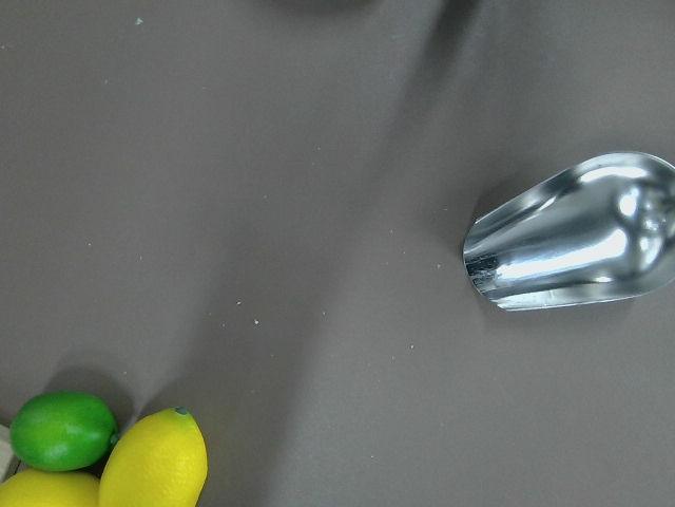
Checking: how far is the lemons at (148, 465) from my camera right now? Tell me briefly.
It's 31.5 centimetres away.
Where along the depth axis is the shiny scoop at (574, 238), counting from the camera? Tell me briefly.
Maybe 34.2 centimetres.
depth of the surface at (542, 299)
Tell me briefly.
It's roughly 34.9 centimetres from the lens.
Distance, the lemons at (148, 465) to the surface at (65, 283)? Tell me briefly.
Straight line: 15.3 centimetres.
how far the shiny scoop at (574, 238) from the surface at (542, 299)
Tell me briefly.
approx 4.8 centimetres
